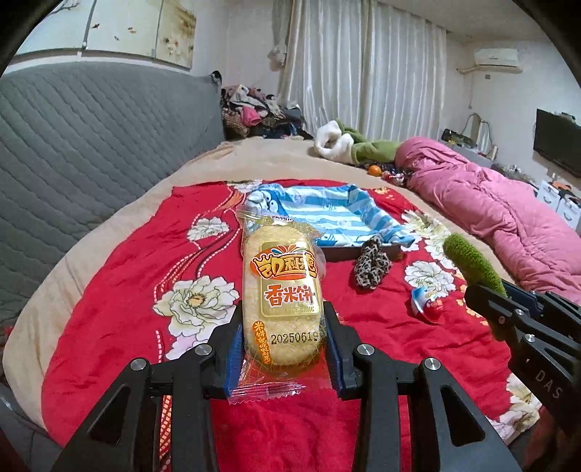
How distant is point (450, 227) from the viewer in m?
0.616

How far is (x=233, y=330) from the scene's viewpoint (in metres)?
0.091

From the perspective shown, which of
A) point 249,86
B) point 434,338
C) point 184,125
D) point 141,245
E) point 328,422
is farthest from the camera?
point 249,86

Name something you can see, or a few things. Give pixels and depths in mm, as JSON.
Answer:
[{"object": "red flowered blanket", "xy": [124, 291], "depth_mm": 297}, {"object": "yellow rice-cracker packet", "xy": [282, 291], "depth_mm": 103}]

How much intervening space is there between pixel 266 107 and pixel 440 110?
245.8 centimetres

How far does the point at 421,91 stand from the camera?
6.685 ft

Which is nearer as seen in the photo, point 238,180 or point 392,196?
point 392,196

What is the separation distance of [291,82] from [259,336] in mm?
2866

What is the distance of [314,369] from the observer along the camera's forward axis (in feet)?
0.298

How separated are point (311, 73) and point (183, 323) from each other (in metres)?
2.826

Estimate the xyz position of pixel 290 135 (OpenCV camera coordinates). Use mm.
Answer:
(34, -1083, 1948)

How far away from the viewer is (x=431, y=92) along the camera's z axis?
2.020 metres

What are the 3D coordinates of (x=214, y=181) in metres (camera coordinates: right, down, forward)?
(-0.258, -0.240, 0.749)

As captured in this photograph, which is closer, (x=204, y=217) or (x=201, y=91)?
(x=204, y=217)

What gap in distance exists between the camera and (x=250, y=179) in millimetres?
778

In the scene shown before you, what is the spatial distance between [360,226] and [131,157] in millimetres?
816

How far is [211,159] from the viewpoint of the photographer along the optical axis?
1050 millimetres

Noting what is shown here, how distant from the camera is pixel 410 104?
7.136 ft
